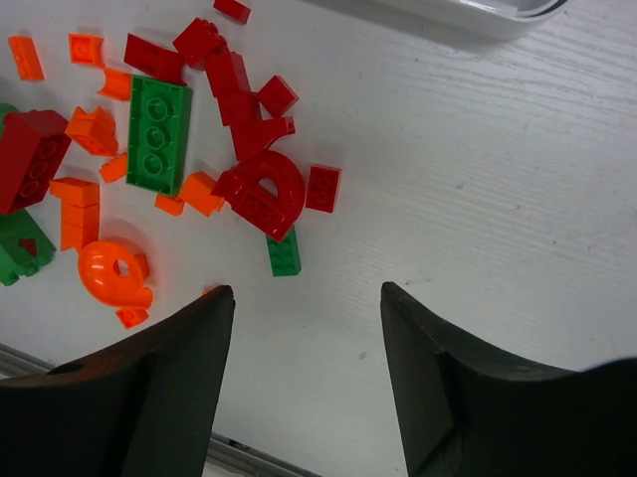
Coming at the small orange brick at (169, 204) from the same side as the small green brick at (284, 253): is that the left or right in the camera image?
right
Which sideways direction, left or right, would bring the gripper nearer to the small orange brick at (169, 204) as the camera sees it?
left
If you stood in front of the camera looking at it, would the small orange lego at (85, 47) be on your right?
yes
Looking from the camera, where would a wedge on the small green brick at (284, 253) stop it from drifting sideways into the small orange lego at (85, 47), right or left?
left
